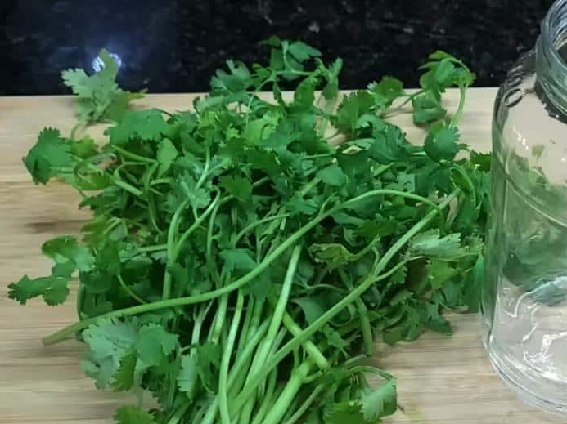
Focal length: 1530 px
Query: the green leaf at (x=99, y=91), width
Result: 3.0cm
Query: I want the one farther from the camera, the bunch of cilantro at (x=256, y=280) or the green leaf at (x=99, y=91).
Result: the green leaf
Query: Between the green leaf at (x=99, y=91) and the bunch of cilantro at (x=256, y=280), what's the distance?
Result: 17.2cm
